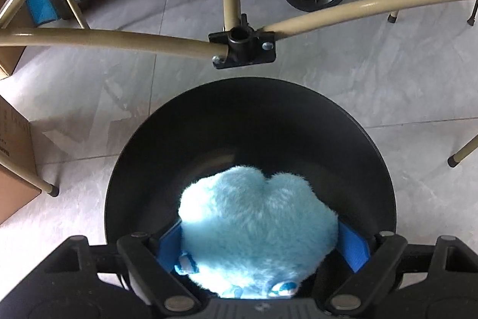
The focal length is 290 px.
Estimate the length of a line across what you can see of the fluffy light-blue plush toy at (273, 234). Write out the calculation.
Real span ≈ 7.3 cm
Opposite edges: (180, 228), (338, 239)
Span in the image = √((338 − 180)² + (239 − 228)²) = 158 px
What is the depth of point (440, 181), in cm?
49.0
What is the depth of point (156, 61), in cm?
60.5
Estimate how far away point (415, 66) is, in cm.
61.0
